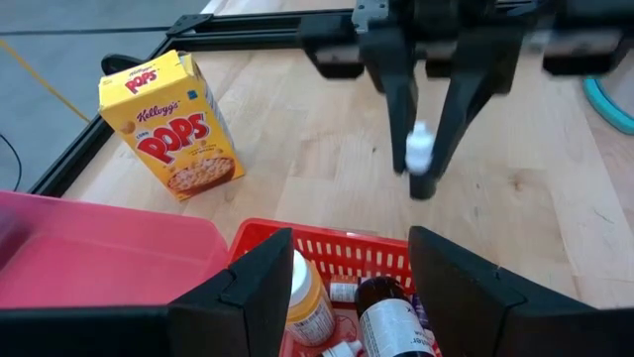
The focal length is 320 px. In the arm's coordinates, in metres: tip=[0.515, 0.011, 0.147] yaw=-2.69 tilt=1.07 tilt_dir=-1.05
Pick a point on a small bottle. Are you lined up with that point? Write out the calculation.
Small bottle: pixel (394, 337)
Spot straight below the gripper: (360, 330)
Error right in the picture ≈ 0.018 m
Error up in the picture ≈ -0.009 m
Picture right, in the arm's axes = (cos(yaw), sin(yaw)) = (cos(-2.69), sin(-2.69)) = (-0.900, -0.436)
Picture up, in the arm's axes = (-sin(yaw), cos(yaw)) = (0.436, -0.900)
Move = error right × picture right + error up × picture up = 0.018 × (-0.900, -0.436) + (-0.009) × (0.436, -0.900) = (-0.020, 0.000) m
Target = tip + move = (0.515, 0.011) + (-0.020, 0.000) = (0.495, 0.011) m
Length of the move = √((-0.020)² + 0.000²) = 0.02000 m
Lined up (within 0.02 m)? 0.02000 ≥ 0.02, so no
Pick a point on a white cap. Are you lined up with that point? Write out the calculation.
White cap: pixel (419, 144)
Spot straight below the gripper: (360, 330)
Error right in the picture ≈ 0.040 m
Error up in the picture ≈ 0.071 m
Picture right, in the arm's axes = (cos(yaw), sin(yaw)) = (cos(-2.69), sin(-2.69)) = (-0.900, -0.436)
Picture up, in the arm's axes = (-sin(yaw), cos(yaw)) = (0.436, -0.900)
Move = error right × picture right + error up × picture up = 0.040 × (-0.900, -0.436) + 0.071 × (0.436, -0.900) = (-0.005, -0.081) m
Target = tip + move = (0.515, 0.011) + (-0.005, -0.081) = (0.510, -0.070) m
Length of the move = √((-0.005)² + (-0.081)²) = 0.081 m
Lined up (within 0.02 m)? 0.081 ≥ 0.02, so no
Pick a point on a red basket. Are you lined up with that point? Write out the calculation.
Red basket: pixel (347, 253)
Spot straight below the gripper: (360, 330)
Error right in the picture ≈ -0.005 m
Error up in the picture ≈ 0.049 m
Picture right, in the arm's axes = (cos(yaw), sin(yaw)) = (cos(-2.69), sin(-2.69)) = (-0.900, -0.436)
Picture up, in the arm's axes = (-sin(yaw), cos(yaw)) = (0.436, -0.900)
Move = error right × picture right + error up × picture up = -0.005 × (-0.900, -0.436) + 0.049 × (0.436, -0.900) = (0.026, -0.042) m
Target = tip + move = (0.515, 0.011) + (0.026, -0.042) = (0.541, -0.031) m
Length of the move = √(0.026² + (-0.042)²) = 0.049 m
Lined up (within 0.02 m)? 0.049 ≥ 0.02, so no
